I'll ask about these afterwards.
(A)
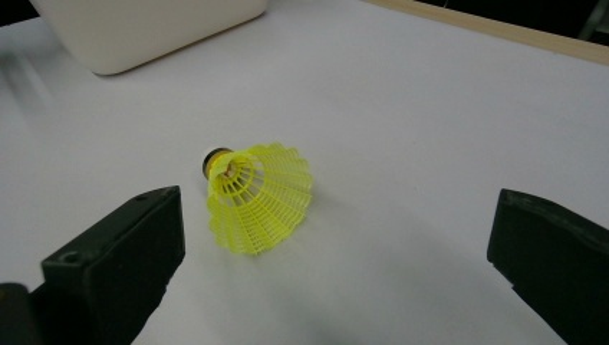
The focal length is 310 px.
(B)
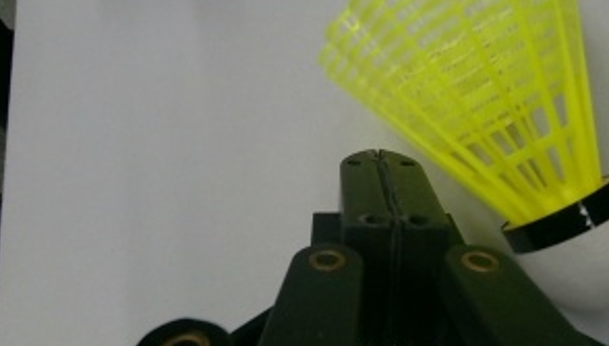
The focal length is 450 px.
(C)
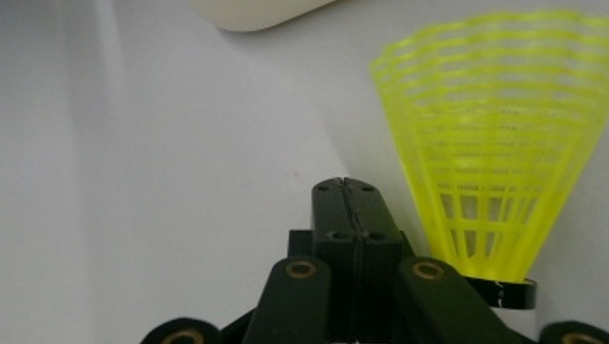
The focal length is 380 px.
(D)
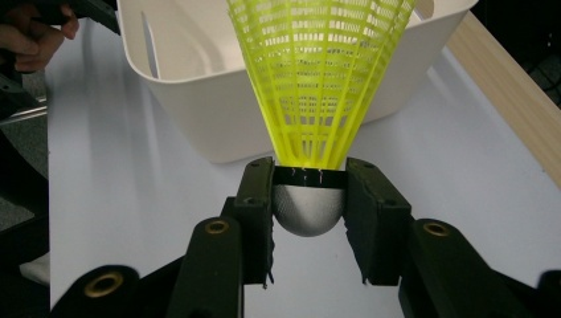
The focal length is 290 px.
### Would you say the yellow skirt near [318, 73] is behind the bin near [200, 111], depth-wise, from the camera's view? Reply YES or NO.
NO

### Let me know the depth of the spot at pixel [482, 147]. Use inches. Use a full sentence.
The spot at pixel [482, 147] appears at a camera distance of 12.6 inches.

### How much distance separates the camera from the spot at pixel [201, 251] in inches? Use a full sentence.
The estimated depth of the spot at pixel [201, 251] from the camera is 2.4 inches.

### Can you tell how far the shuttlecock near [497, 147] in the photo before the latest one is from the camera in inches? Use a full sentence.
The shuttlecock near [497, 147] in the photo before the latest one appears at a camera distance of 3.8 inches.

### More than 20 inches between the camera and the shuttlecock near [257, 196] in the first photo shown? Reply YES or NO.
NO

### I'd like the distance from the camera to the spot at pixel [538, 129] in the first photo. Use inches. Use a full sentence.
The distance from the camera to the spot at pixel [538, 129] in the first photo comes out to 8.9 inches.

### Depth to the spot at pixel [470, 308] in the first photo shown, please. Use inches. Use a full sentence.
The distance between the lens and the spot at pixel [470, 308] in the first photo shown is 5.9 inches.

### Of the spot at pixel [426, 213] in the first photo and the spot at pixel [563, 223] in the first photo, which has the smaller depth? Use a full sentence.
Of the spot at pixel [426, 213] in the first photo and the spot at pixel [563, 223] in the first photo, nearest the camera position is the spot at pixel [563, 223] in the first photo.

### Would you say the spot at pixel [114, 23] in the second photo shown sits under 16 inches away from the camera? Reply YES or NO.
YES

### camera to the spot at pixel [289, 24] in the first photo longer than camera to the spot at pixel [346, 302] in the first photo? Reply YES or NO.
YES

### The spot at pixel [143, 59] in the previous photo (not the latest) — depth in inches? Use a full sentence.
The distance from the camera to the spot at pixel [143, 59] in the previous photo (not the latest) is 7.1 inches.

